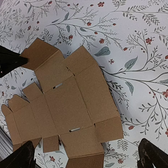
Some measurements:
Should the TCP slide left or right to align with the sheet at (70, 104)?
Left
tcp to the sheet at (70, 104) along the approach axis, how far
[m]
0.155m
